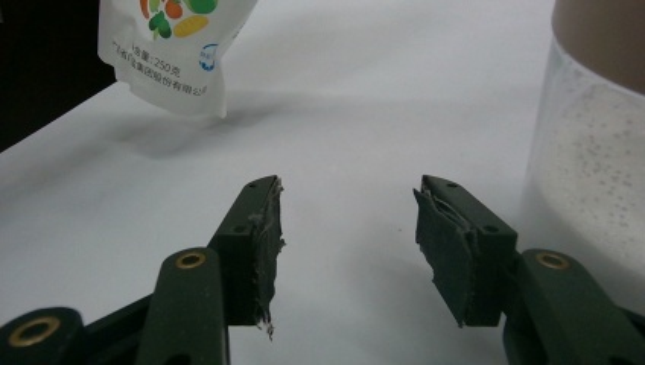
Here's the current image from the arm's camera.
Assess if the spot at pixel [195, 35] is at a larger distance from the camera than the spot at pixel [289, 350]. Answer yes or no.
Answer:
Yes
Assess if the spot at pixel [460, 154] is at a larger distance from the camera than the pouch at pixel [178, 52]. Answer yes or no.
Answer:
No
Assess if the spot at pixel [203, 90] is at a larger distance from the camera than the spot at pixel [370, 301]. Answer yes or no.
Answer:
Yes
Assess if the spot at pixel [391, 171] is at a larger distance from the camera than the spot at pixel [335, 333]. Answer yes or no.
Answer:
Yes
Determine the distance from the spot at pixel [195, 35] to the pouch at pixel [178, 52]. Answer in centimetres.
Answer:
1.6 centimeters
